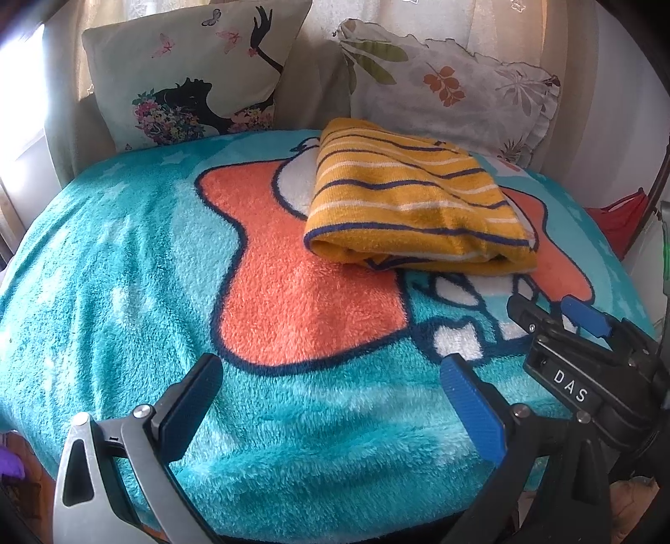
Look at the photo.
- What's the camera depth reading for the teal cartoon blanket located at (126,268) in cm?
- Depth: 17.5 centimetres.
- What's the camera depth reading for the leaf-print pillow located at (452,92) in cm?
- Depth: 32.7 centimetres.
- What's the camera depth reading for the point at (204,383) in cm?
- Depth: 8.9 centimetres.
